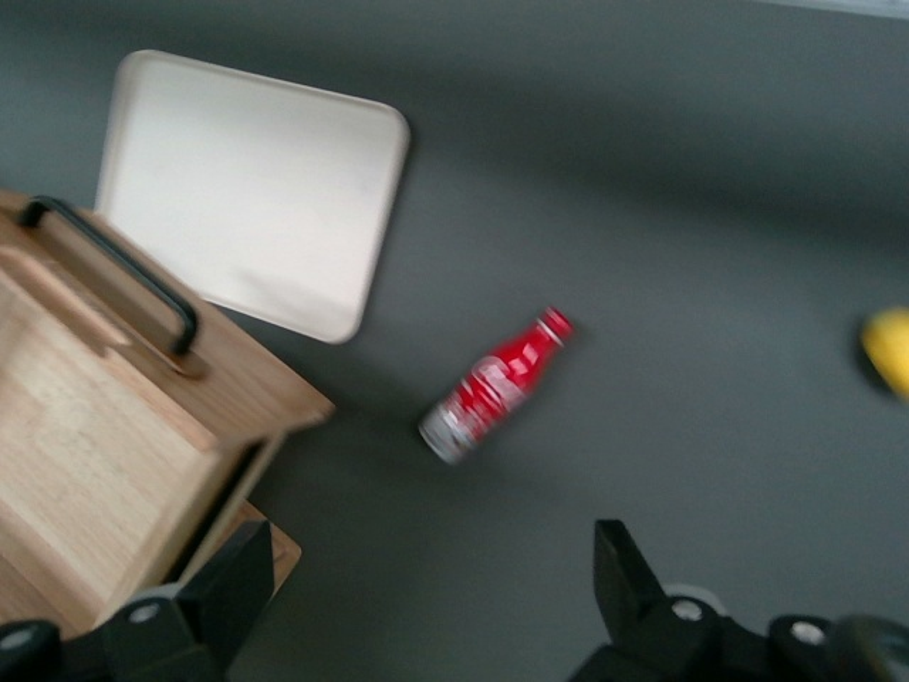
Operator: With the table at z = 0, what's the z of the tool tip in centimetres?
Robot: The drop is 43.3 centimetres.
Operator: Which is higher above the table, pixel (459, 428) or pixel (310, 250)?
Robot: It's pixel (459, 428).
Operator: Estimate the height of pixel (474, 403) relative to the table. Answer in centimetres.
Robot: Its height is 4.8 centimetres.
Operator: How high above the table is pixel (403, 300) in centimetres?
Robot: It's 0.0 centimetres up.
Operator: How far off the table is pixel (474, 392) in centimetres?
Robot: Its height is 4.6 centimetres.
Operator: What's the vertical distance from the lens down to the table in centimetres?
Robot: The camera is at 57.7 centimetres.
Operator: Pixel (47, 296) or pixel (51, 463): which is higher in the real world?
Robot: It's pixel (47, 296).
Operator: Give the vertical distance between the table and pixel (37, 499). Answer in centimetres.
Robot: Its height is 23.5 centimetres.
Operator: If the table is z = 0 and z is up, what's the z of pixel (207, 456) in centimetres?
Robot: Its height is 29.8 centimetres.
